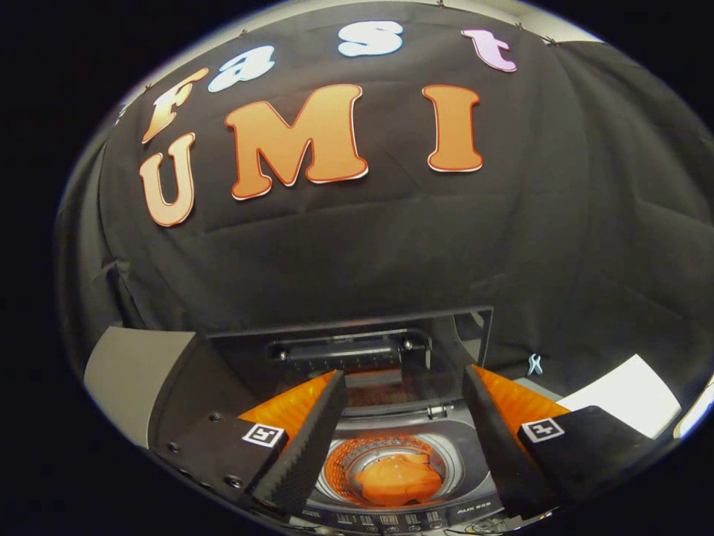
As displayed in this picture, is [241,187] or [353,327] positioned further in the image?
[241,187]

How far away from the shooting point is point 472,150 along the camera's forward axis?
0.554 m

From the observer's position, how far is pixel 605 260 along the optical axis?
22.55 inches

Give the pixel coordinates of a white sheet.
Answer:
(628, 398)

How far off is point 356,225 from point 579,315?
106.5 centimetres

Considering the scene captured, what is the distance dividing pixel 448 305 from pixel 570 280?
23.34 inches

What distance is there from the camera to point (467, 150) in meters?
0.555

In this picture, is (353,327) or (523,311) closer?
(353,327)

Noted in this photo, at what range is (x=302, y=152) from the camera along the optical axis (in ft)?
1.845

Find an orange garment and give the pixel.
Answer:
(398, 480)

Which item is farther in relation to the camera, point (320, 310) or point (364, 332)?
point (320, 310)

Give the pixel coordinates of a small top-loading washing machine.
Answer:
(468,453)

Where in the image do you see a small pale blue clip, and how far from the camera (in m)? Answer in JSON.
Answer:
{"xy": [535, 364], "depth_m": 0.865}

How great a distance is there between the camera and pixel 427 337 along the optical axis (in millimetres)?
275

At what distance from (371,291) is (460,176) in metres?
0.479

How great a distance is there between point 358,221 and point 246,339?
466 millimetres

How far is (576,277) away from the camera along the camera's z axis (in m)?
0.699

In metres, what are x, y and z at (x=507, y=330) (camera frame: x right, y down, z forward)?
(0.599, 0.294, 0.801)

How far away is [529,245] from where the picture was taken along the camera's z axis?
66.6cm

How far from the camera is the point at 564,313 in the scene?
0.770 meters

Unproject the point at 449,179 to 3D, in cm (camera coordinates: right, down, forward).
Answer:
(25.0, -29.1, 59.9)
